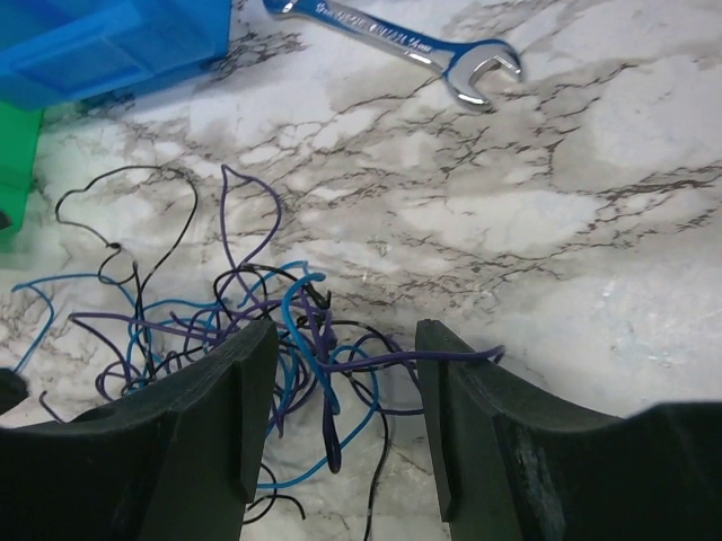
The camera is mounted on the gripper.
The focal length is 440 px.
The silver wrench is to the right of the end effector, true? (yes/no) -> Yes.
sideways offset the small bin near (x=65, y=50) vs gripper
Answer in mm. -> 143 left
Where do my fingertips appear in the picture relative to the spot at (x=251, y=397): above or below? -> Above.
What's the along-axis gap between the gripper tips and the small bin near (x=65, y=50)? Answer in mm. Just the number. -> 148
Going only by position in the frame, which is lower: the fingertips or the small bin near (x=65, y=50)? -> The fingertips.
